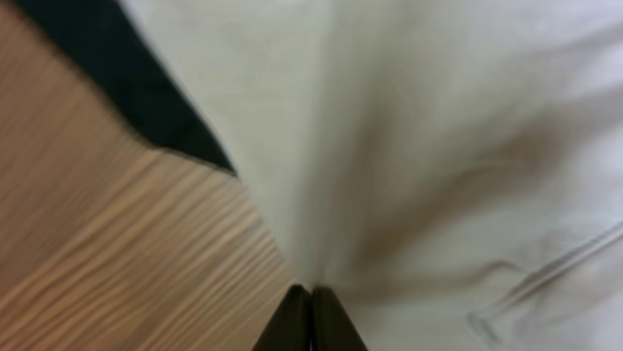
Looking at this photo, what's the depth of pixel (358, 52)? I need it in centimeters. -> It's roughly 21 centimeters from the lens.
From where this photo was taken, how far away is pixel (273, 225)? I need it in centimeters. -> Around 22 centimeters.
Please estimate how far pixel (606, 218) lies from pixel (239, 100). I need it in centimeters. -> Around 22 centimeters, point to point.
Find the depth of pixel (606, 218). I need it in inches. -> I'd say 8 inches.
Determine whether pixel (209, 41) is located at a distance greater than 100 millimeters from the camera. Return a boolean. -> True
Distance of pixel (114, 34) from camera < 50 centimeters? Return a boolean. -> True
